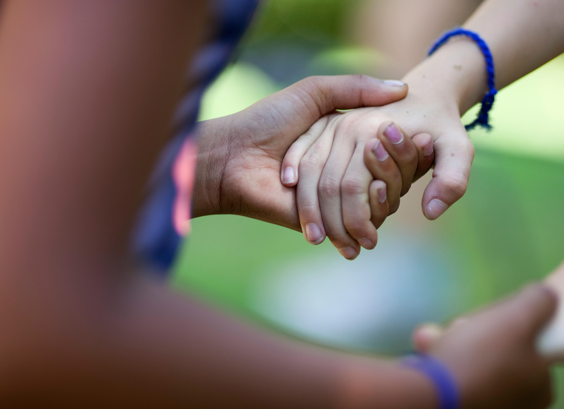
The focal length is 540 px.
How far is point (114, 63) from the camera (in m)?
0.140
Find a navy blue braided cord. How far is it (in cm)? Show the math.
Location: (488, 66)
Endpoints: (459, 27), (491, 129)
Size in pixels = √((491 − 459)² + (129 − 27)²) = 107 px
Actual size ≈ 5.6 cm
Distance = focal length × actual size ÷ size in pixels = 540 × 5.6 ÷ 107 = 28.3 cm
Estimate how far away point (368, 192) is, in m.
0.240
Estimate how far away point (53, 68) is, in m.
0.138
